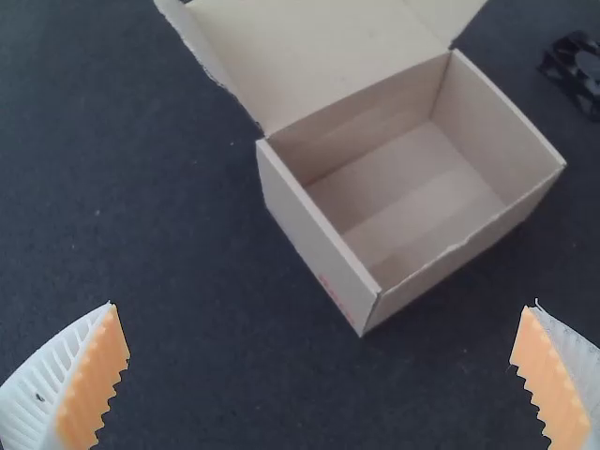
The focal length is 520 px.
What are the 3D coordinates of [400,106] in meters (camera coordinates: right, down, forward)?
(0.060, -0.099, 0.387)

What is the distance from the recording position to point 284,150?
34.5cm

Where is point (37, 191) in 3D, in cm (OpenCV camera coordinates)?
(-25.9, -3.9, 40.1)

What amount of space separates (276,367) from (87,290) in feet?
0.525

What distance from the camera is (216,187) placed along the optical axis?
40.9 centimetres

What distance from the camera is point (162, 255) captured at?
38.1cm

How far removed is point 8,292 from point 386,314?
31.0 cm

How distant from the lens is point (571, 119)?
1.514ft

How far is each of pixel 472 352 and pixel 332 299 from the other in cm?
11.2

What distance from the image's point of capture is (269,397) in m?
0.339

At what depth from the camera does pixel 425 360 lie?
0.354 m

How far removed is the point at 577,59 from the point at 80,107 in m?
0.525

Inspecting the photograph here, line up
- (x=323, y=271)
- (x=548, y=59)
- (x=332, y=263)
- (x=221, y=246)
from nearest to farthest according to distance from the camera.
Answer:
(x=332, y=263) < (x=323, y=271) < (x=221, y=246) < (x=548, y=59)

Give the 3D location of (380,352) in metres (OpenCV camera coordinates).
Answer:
(0.040, 0.084, 0.356)

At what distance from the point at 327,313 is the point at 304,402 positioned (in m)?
0.067

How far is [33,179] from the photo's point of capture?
40.6 centimetres

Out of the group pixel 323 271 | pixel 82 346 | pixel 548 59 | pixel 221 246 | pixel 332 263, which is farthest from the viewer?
pixel 548 59

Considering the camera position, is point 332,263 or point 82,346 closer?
point 82,346

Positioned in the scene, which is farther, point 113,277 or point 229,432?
point 113,277

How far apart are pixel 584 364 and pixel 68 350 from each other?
11.4 cm

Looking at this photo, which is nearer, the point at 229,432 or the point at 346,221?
the point at 229,432

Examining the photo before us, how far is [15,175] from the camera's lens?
1.337 ft

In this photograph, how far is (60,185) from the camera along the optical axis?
40.5cm
